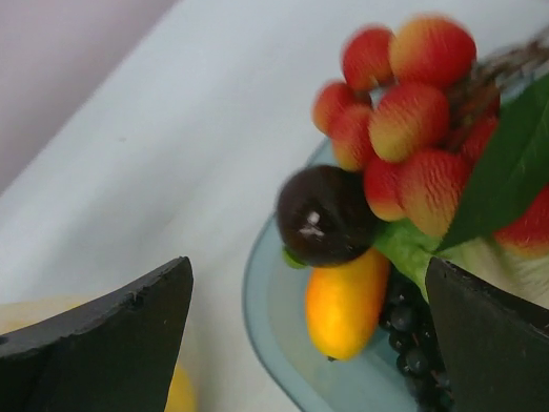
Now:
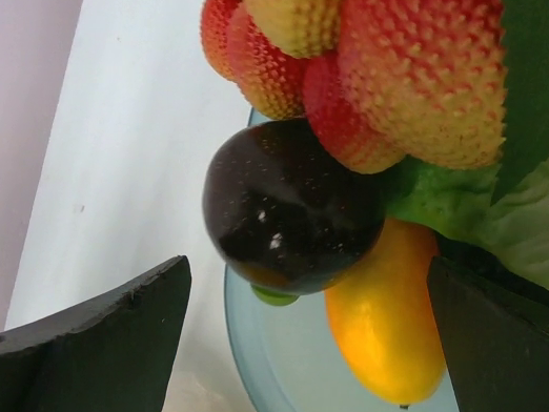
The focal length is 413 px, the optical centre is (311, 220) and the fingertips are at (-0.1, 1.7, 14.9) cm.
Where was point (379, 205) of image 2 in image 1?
[373, 237]
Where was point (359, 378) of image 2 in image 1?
[310, 330]
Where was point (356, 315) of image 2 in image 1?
[329, 292]
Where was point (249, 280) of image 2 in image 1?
[288, 246]
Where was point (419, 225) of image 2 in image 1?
[385, 257]
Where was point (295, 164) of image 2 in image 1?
[342, 196]
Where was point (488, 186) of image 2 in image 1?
[432, 250]
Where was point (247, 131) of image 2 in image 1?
[320, 167]
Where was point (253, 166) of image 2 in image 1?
[320, 188]
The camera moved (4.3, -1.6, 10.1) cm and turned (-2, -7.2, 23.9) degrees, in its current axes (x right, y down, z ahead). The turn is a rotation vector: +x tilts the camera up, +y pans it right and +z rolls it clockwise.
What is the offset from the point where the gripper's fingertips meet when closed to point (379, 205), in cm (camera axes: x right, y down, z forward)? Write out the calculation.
Match in image 1: (373, 237)
Lens distortion: small
Corrected for the turn = (373, 237) rotated by (2, 7.2, -23.9) degrees = (425, 185)
Disparity in x = 425 - 379 = 46 px
Pixels from centre = 425 - 311 = 114 px
Depth = (focal length * move right - pixels from centre * move ahead) / disparity = (413 * 4.3 - 114 * 10.1) / 46 = (1775.9 - 1151.4) / 46 = 624.5 / 46 = 13.6 cm
Right of the camera = (x - centre x) * depth / focal length = (379 - 311) * 13.6 / 413 = 2.2 cm
Down from the camera = (y - centre y) * depth / focal length = (205 - 220) * 13.6 / 413 = -0.5 cm
Offset = (right, down, depth) - fingertips = (2.2, -0.5, 13.6) - (-0.1, 1.7, 14.9) = (2.3, -2.2, -1.3) cm
If I closed now, would that point be between the fingertips? no
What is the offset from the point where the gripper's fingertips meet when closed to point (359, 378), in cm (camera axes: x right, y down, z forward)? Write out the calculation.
Match in image 1: (310, 330)
Lens distortion: small
Corrected for the turn = (310, 330) rotated by (2, 7.2, -23.9) degrees = (403, 297)
Disparity in y = 297 - 378 = -81 px
Pixels from centre = 297 - 220 = 77 px
Depth = (focal length * move down - pixels from centre * move ahead) / disparity = (413 * (-1.6) - 77 * 10.1) / (-81) = (-660.8 - 777.7) / (-81) = -1438.5 / (-81) = 17.8 cm
Right of the camera = (x - centre x) * depth / focal length = (359 - 311) * 17.8 / 413 = 2.1 cm
Down from the camera = (y - centre y) * depth / focal length = (378 - 220) * 17.8 / 413 = 6.8 cm
Offset = (right, down, depth) - fingertips = (2.1, 6.8, 17.8) - (-0.1, 1.7, 14.9) = (2.2, 5.1, 2.9) cm
If I closed now, would that point be between the fingertips? no
